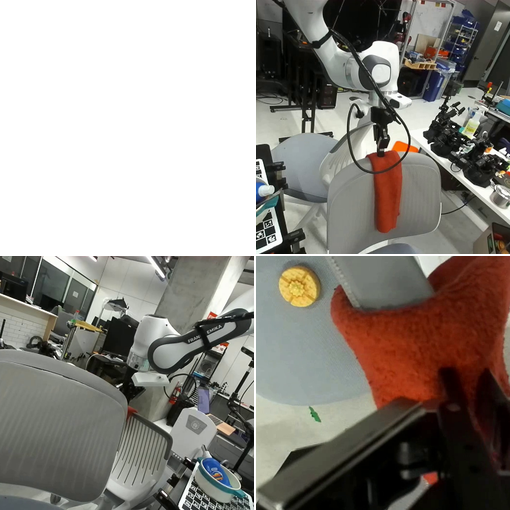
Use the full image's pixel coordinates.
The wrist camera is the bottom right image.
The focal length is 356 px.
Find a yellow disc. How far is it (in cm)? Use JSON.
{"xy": [299, 286], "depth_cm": 63.6}
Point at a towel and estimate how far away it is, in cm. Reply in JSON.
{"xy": [422, 341], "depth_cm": 14.7}
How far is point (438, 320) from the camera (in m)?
0.144
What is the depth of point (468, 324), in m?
0.144
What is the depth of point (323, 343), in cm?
69.3
